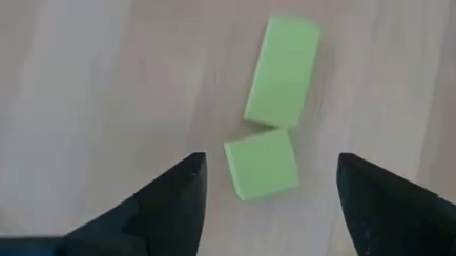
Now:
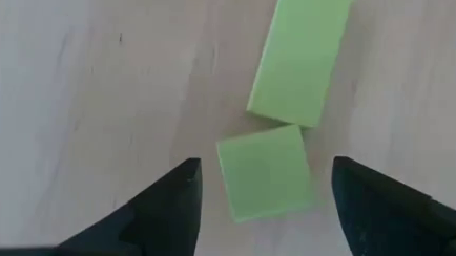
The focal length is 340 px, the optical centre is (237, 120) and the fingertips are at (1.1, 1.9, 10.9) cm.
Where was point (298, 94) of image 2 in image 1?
[283, 104]
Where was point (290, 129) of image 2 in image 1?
[281, 131]
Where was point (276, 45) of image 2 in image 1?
[266, 69]
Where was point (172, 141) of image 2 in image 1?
[186, 143]
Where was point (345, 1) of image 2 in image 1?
[315, 36]
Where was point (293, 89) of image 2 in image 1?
[279, 100]
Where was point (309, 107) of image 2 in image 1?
[291, 112]
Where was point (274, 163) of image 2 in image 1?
[270, 156]
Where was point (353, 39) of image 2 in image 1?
[320, 63]
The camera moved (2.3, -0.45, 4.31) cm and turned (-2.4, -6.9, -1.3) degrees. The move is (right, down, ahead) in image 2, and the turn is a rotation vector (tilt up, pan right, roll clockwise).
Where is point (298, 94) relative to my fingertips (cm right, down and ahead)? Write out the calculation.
In image 1: (283, 104)
Lens distortion: small
Corrected for the turn = (283, 104) rotated by (2.4, 6.9, 1.3) degrees = (326, 91)
Shift in x = 326 − 298 = 28 px
Pixels from centre = 326 − 237 = 89 px
Depth = (focal length × move right − pixels from centre × move ahead) / shift = (340 × 2.3 − 89 × 4.31) / 28 = (782 − 383.59) / 28 = 398.41 / 28 = 14.2 cm
Right of the camera = (x − centre x) × depth / focal length = (298 − 237) × 14.2 / 340 = 2.5 cm
Down from the camera = (y − centre y) × depth / focal length = (94 − 120) × 14.2 / 340 = -1.1 cm
Offset = (right, down, depth) − fingertips = (2.5, -1.1, 14.2) − (1.1, 1.9, 10.9) = (1.4, -3.0, 3.3) cm
Would the fingertips close on that exact spot? no
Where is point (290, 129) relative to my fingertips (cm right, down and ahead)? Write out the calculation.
In image 1: (281, 131)
Lens distortion: small
Corrected for the turn = (281, 131) rotated by (2.4, 6.9, 1.3) degrees = (323, 118)
Shift in x = 323 − 290 = 33 px
Pixels from centre = 323 − 237 = 86 px
Depth = (focal length × move right − pixels from centre × move ahead) / shift = (340 × 2.3 − 86 × 4.31) / 33 = (782 − 370.66) / 33 = 411.34 / 33 = 12.5 cm
Right of the camera = (x − centre x) × depth / focal length = (290 − 237) × 12.5 / 340 = 1.9 cm
Down from the camera = (y − centre y) × depth / focal length = (129 − 120) × 12.5 / 340 = 0.3 cm
Offset = (right, down, depth) − fingertips = (1.9, 0.3, 12.5) − (1.1, 1.9, 10.9) = (0.8, -1.6, 1.6) cm
Would the fingertips close on that exact spot? no
